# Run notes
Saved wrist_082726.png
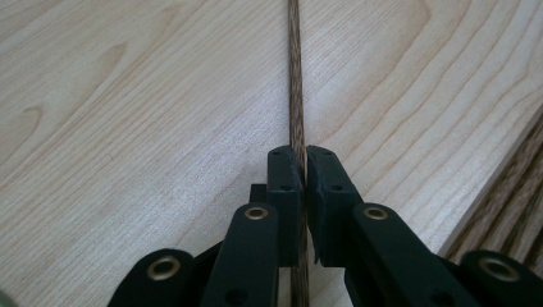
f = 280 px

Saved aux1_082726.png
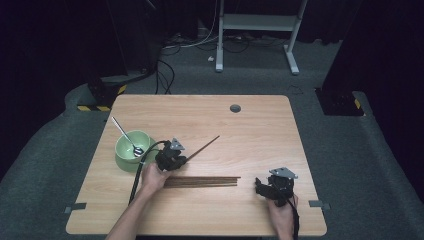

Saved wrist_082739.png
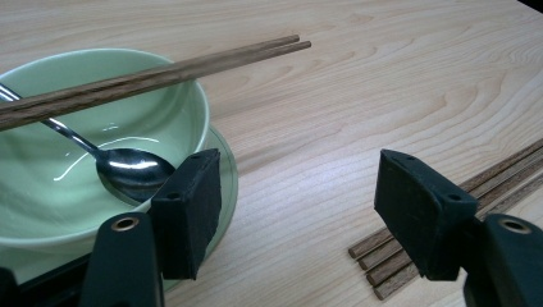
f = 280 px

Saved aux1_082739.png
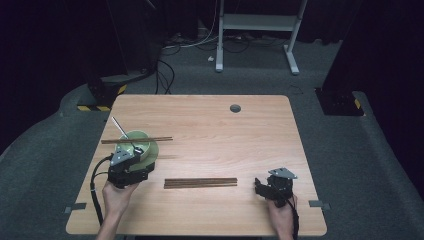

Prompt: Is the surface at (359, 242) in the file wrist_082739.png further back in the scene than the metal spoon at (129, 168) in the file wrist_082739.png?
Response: Yes.

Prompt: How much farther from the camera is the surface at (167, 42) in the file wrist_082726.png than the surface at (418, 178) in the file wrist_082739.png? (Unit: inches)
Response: 2.6 inches.

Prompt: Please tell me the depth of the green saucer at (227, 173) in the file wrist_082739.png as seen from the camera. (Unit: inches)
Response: Around 8.0 inches.

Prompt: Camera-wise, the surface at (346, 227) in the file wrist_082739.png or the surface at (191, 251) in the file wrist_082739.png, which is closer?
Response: The surface at (191, 251) in the file wrist_082739.png.

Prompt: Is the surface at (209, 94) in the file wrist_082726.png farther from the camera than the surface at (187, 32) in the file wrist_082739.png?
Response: No.

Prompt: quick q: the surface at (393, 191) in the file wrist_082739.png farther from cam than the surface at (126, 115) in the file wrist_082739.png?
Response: No.

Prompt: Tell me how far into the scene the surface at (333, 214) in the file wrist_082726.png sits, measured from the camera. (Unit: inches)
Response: Around 3.0 inches.

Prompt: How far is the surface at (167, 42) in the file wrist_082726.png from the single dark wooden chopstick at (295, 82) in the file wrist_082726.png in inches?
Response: Around 2.8 inches.

